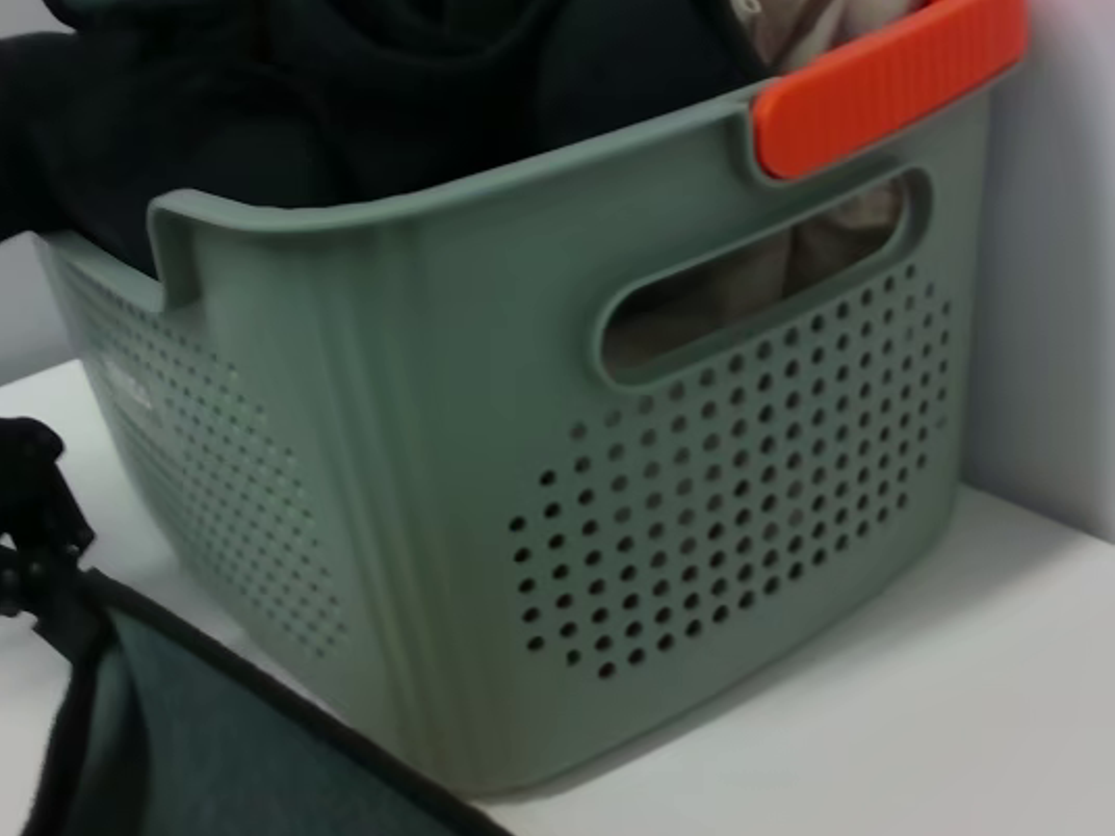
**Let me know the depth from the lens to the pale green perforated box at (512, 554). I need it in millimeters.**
About 332 millimeters

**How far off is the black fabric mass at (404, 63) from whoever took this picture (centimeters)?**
About 35.5 centimeters

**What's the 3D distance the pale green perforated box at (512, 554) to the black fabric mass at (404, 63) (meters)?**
About 0.141 meters

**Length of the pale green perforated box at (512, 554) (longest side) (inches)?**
About 11.6 inches

